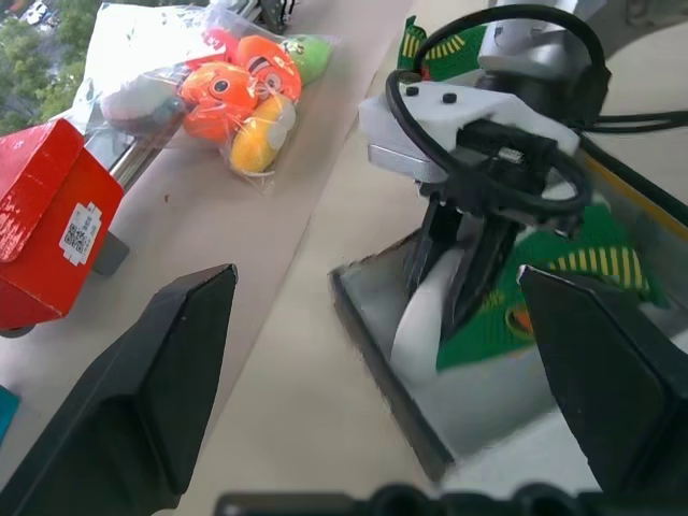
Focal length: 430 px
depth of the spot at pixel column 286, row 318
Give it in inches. The depth is 12.5 in.
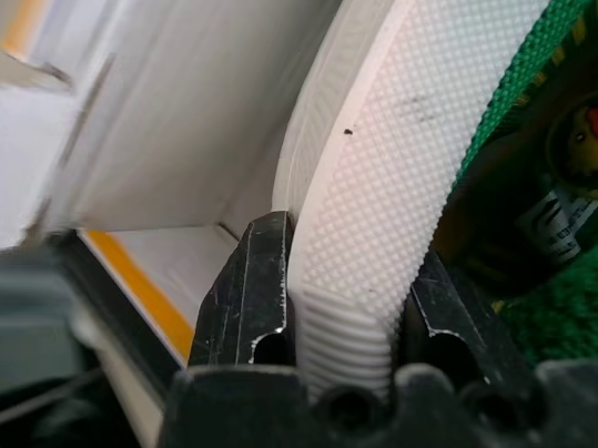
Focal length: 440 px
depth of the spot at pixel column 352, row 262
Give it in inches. The depth is 2.6 in.
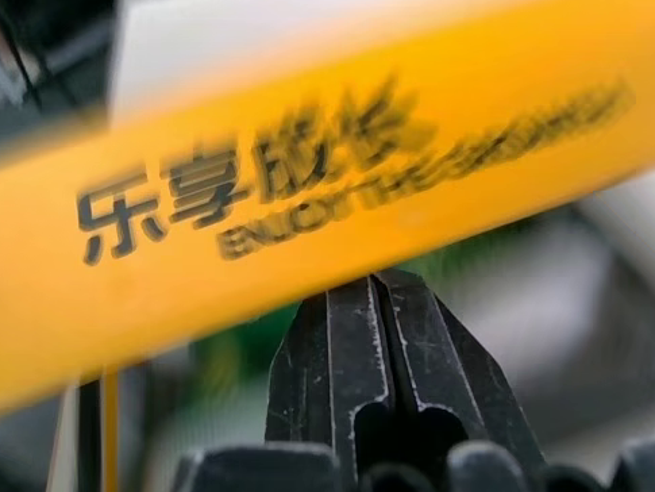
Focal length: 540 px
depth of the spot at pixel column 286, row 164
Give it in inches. The depth is 2.8 in.
